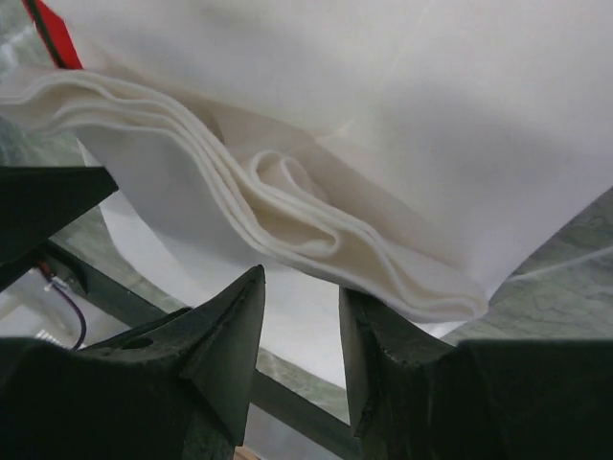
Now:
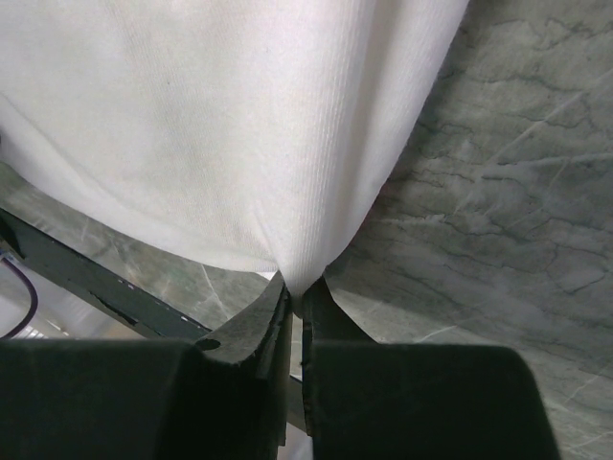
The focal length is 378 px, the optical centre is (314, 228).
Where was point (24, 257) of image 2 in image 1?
[87, 292]
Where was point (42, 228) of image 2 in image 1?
[122, 283]
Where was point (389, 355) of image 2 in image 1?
on the gripper
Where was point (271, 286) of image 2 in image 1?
on the gripper
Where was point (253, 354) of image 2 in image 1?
on the gripper
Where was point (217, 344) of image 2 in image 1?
on the gripper
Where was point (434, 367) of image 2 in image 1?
on the gripper
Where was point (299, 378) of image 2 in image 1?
on the gripper
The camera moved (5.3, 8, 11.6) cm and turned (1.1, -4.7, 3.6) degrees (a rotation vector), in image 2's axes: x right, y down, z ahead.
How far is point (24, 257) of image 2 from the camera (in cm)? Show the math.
Match in image 1: (87, 292)
Lens distortion: small
Corrected for the turn = (87, 292) rotated by (-1.1, 4.7, -3.6) degrees = (131, 309)
Shift in x = 131 − 24 = 107 px
Pixels from centre = 131 − 314 = -183 px
Depth = (focal length × move right − pixels from centre × move ahead) ÷ shift = (378 × 5.3 − (-183) × 11.6) ÷ 107 = (2003.4 − (-2122.8)) ÷ 107 = 4126.2 ÷ 107 = 38.6 cm
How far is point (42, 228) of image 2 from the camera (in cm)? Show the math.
Match in image 1: (122, 283)
Lens distortion: small
Corrected for the turn = (122, 283) rotated by (-1.1, 4.7, -3.6) degrees = (163, 299)
Shift in x = 163 − 42 = 121 px
Pixels from centre = 163 − 314 = -151 px
Depth = (focal length × move right − pixels from centre × move ahead) ÷ shift = (378 × 5.3 − (-151) × 11.6) ÷ 121 = (2003.4 − (-1751.6)) ÷ 121 = 3755 ÷ 121 = 31.0 cm
